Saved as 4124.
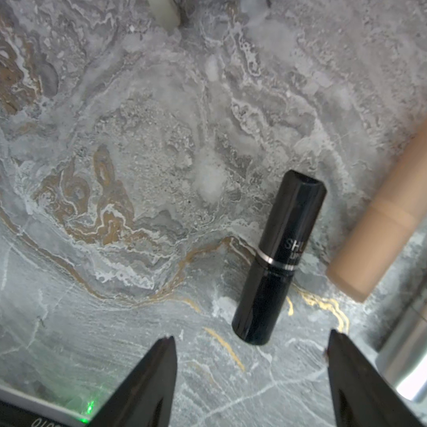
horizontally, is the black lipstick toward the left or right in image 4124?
right
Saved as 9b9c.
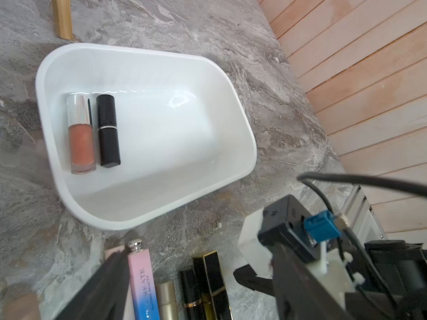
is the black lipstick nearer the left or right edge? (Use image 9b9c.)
left
